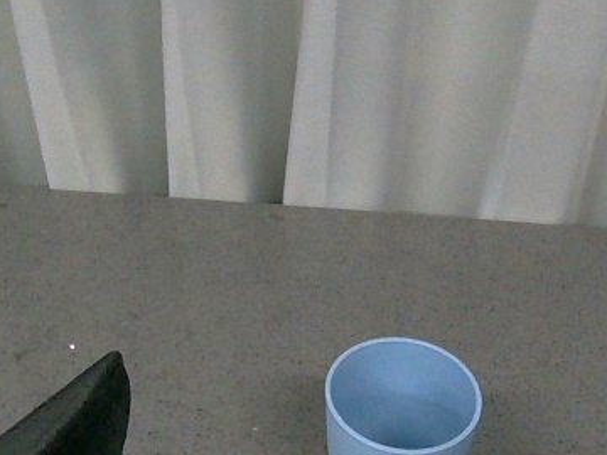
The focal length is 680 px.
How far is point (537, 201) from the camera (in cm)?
66.4
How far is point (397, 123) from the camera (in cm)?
63.7
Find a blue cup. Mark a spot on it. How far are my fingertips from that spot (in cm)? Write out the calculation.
Where the fingertips would meet: pixel (396, 377), depth ≈ 10.2 cm
Blue cup: pixel (402, 398), depth ≈ 38.4 cm
Ahead = object depth - fingertip depth = 38.4 - 10.2 = 28.2 cm
Right of the fingertips ≈ 2.8 cm
Down from the fingertips ≈ 7.1 cm
Straight-line distance = sqrt(ahead^2 + right^2 + down^2) = sqrt(28.2^2 + 2.8^2 + 7.1^2) = 29.2 cm
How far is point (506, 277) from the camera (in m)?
0.595
